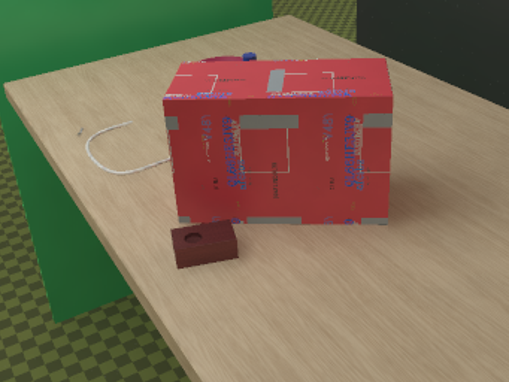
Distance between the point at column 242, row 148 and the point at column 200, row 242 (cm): 11.1
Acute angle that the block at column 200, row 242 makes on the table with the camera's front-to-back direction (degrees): 79
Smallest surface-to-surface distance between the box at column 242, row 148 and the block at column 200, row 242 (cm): 2.6
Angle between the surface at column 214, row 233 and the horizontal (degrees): 0
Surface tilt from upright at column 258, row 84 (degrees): 90
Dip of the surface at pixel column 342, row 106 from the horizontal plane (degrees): 90
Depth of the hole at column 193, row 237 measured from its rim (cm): 0.5
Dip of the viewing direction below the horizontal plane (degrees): 32
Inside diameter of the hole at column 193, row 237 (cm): 2.0
